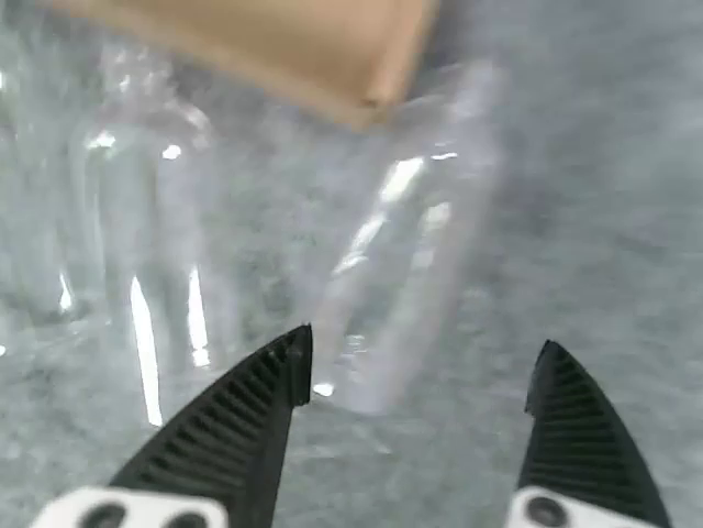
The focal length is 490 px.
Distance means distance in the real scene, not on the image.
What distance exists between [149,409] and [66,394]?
0.102 feet

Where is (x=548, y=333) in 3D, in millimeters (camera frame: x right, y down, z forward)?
(73, 27, 192)

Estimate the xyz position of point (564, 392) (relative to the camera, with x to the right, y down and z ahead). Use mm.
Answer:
(44, 27, 107)

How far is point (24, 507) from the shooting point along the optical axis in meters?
0.193

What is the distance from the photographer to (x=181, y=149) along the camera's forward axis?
0.583 ft

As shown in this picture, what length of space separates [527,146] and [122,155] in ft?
0.482

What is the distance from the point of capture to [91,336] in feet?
0.605

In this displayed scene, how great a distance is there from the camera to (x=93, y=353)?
0.608 ft

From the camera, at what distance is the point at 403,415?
19.4cm

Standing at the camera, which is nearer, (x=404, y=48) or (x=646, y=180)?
(x=404, y=48)

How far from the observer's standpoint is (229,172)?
180 mm

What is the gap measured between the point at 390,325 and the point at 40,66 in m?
0.154

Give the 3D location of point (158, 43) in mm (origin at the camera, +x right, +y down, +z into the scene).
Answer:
(-70, -77, 173)

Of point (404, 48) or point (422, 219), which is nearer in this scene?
point (404, 48)

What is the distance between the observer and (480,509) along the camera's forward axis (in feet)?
0.662

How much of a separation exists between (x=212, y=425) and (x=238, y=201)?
10.2 cm

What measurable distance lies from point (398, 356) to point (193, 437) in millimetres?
108

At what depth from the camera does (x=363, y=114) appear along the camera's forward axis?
172mm

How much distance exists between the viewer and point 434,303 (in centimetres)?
18.8

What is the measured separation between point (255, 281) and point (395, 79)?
0.090 m
